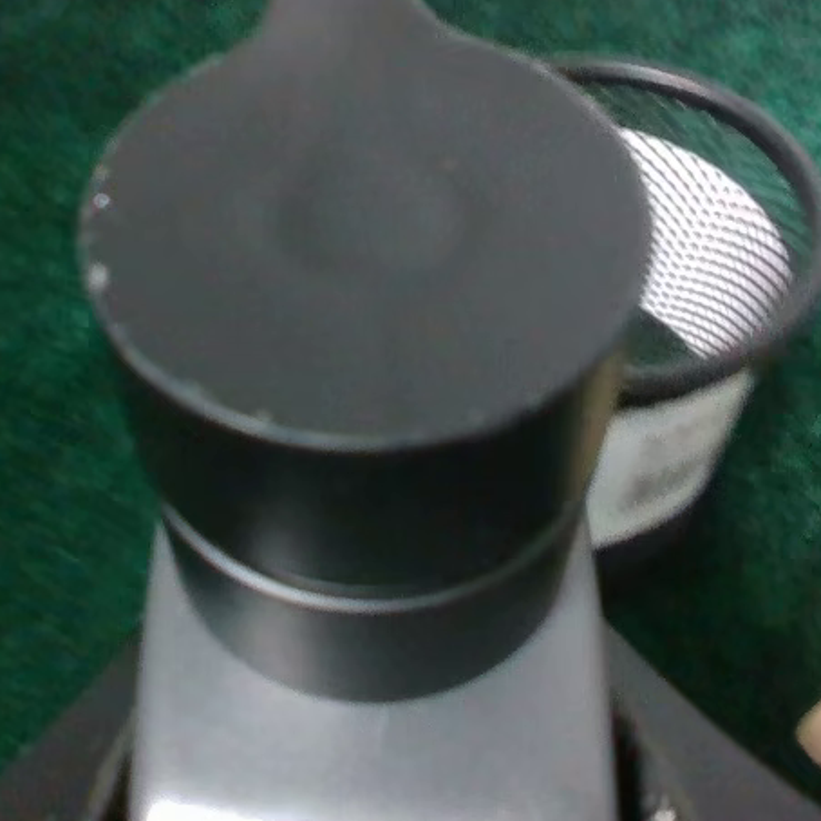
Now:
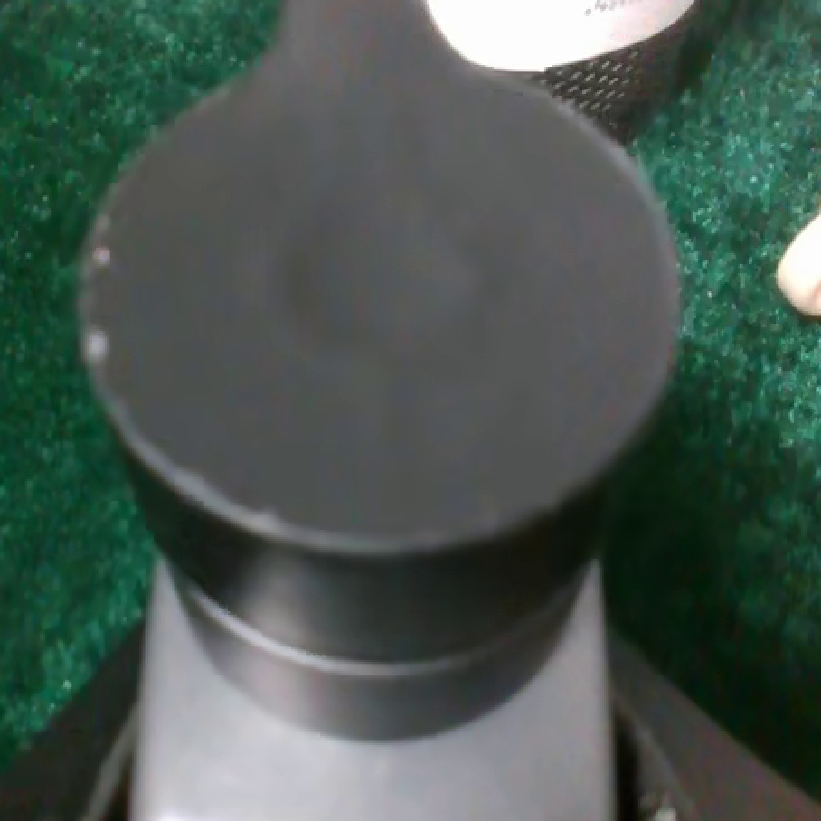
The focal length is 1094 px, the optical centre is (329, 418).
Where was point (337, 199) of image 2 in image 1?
moved
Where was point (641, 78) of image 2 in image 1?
[671, 542]
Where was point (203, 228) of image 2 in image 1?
moved
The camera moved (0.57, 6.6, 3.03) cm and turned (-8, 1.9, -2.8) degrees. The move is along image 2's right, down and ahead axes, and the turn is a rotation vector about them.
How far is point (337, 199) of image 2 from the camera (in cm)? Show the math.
Match in image 1: it moved, so can't triangulate
Depth: about 7.3 cm
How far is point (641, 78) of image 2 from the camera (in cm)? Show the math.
Match in image 1: (671, 542)
Lens distortion: small
With the camera's turn undone = (671, 542) rotated by (8, -1.9, 2.8) degrees = (627, 404)
Parallax in y = 404 - 78 = 326 px
Pixels from centre = 404 - 418 = -14 px
Depth = (focal length * move down - pixels from centre * move ahead) / parallax = (1094 * 6.6 - (-14) * 3.03) / 326 = (7220.4 - (-42.42)) / 326 = 7262.82 / 326 = 22.3 cm
